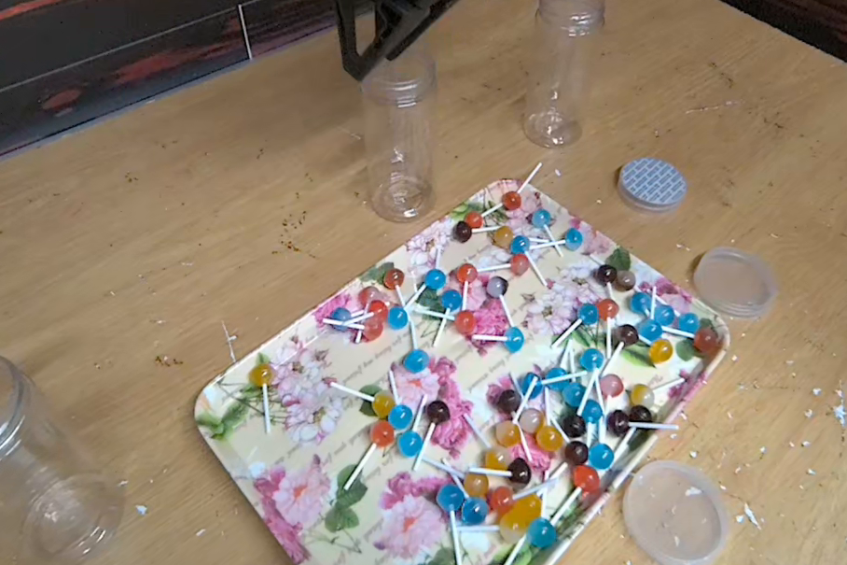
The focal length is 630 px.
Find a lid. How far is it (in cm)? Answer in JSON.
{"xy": [675, 514], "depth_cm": 35.3}
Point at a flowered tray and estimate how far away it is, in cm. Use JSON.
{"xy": [364, 537], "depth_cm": 34.1}
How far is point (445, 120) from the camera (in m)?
0.576
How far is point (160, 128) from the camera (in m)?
0.561
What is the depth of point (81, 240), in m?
0.477
